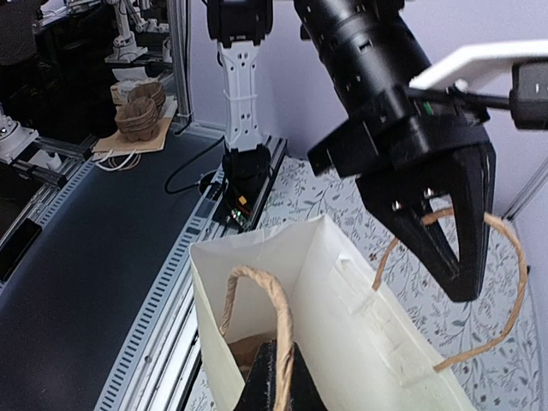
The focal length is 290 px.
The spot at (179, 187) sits 25 inches from the camera.
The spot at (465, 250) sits 5 inches from the camera.
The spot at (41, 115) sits 84 inches from the camera.
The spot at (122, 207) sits 23 inches from the camera.
